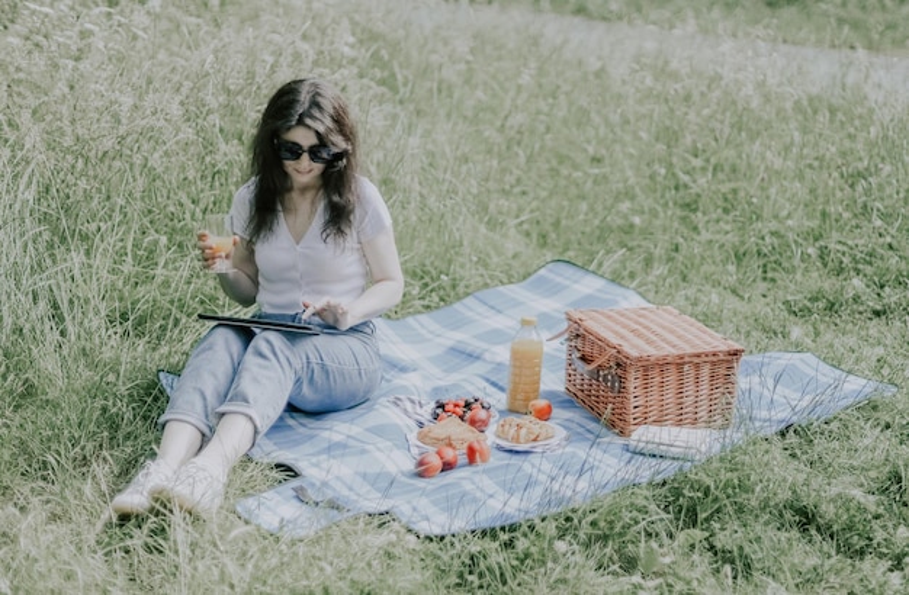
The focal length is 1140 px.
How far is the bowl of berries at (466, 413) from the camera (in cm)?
432.0
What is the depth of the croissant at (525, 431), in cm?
412.1
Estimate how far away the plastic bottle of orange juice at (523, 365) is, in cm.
446.1
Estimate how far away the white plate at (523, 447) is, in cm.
408.6
